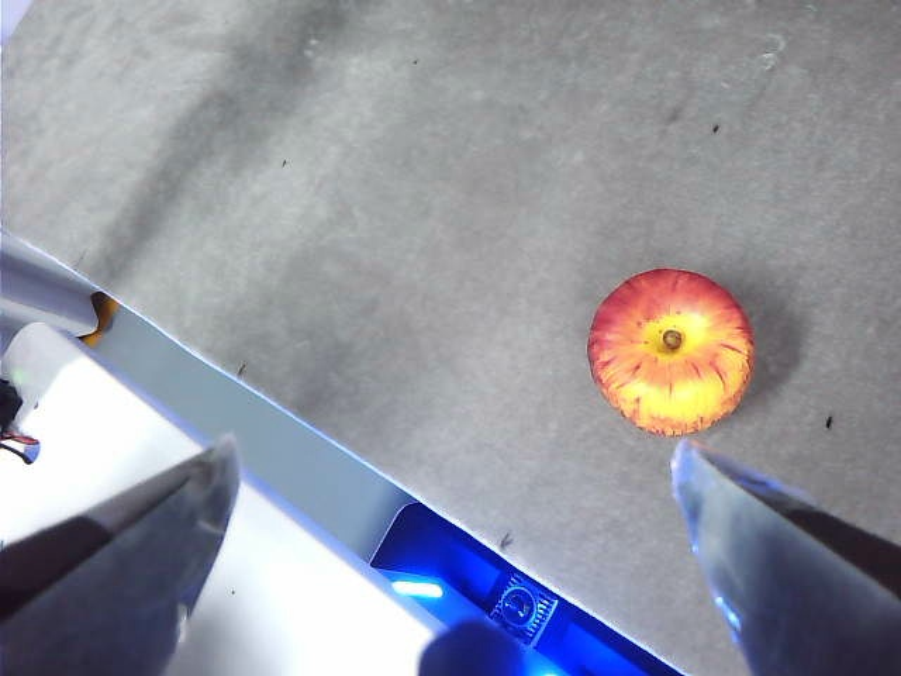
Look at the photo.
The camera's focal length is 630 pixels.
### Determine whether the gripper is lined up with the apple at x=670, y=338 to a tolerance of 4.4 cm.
No.

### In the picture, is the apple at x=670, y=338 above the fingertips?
Yes.

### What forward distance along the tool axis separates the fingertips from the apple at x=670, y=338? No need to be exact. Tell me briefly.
Still 13 cm.

